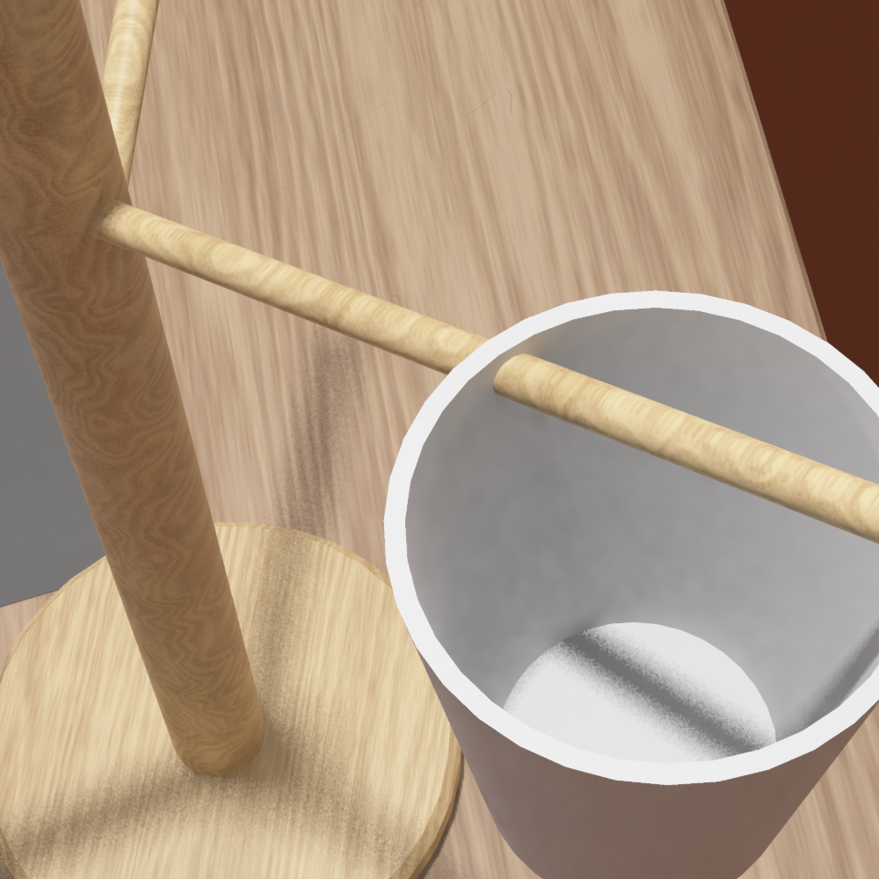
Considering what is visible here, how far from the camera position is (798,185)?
104.9 centimetres

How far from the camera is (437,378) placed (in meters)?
0.688

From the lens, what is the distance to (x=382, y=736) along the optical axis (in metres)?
0.615

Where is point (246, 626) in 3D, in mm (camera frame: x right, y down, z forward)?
(-54, 52, 633)

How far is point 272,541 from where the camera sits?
646mm

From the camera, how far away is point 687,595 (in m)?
0.392

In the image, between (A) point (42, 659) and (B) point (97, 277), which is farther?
(A) point (42, 659)

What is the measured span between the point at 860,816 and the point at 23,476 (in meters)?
0.263

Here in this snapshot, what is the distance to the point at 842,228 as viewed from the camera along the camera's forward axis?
981 millimetres

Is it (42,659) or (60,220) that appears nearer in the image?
(60,220)

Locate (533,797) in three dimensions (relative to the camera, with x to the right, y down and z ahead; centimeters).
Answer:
(1.4, 5.2, 32.6)

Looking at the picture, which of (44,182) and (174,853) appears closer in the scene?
(44,182)

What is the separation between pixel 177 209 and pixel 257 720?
19.5 centimetres

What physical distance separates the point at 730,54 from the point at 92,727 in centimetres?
31.0

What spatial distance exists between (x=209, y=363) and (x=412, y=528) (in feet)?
1.237

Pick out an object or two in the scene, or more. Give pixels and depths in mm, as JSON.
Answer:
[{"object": "cup", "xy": [639, 590], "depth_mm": 394}]

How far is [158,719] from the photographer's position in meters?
0.620

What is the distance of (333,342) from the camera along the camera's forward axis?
69.5 centimetres
